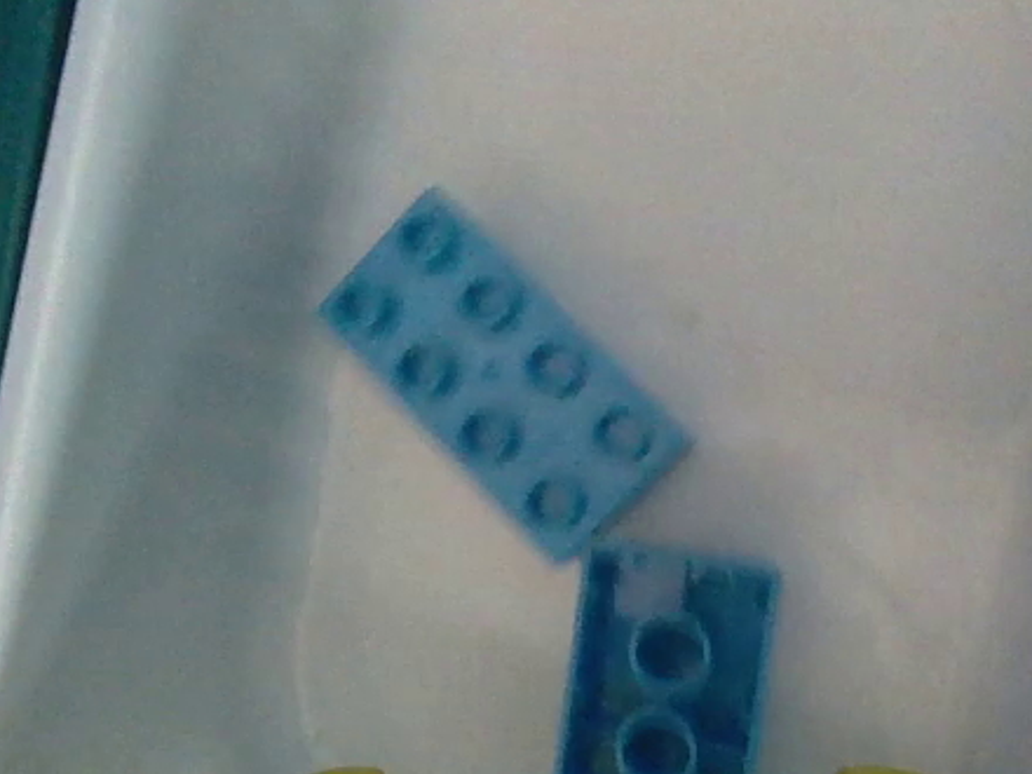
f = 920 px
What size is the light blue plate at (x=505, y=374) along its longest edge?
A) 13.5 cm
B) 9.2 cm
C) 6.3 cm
C

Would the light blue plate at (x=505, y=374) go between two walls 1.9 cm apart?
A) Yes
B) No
B

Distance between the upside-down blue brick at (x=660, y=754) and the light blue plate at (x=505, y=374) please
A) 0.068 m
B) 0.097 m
A

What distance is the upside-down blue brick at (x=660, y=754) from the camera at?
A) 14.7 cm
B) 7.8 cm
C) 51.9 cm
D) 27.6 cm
A

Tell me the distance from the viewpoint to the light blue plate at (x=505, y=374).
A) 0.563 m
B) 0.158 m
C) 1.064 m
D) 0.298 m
B

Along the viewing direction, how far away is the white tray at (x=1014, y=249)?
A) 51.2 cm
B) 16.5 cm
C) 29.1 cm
B

